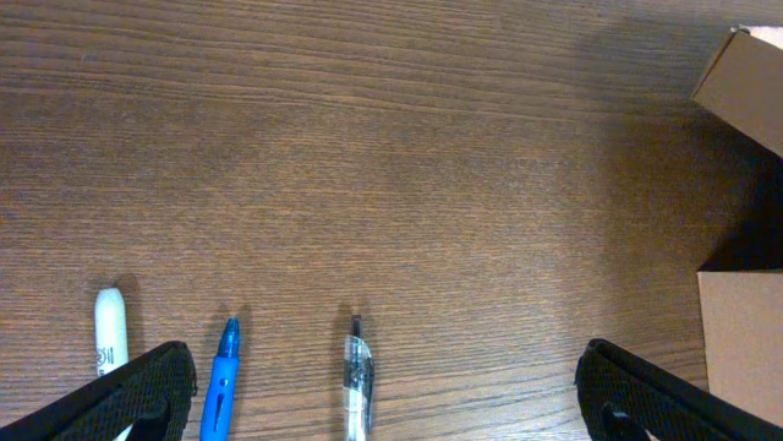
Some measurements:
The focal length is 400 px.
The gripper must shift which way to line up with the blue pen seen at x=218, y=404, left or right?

left

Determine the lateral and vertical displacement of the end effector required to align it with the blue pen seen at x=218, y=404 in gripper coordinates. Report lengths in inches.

left by 2.9, down by 2.9

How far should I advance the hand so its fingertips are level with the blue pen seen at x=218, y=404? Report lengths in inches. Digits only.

1.9

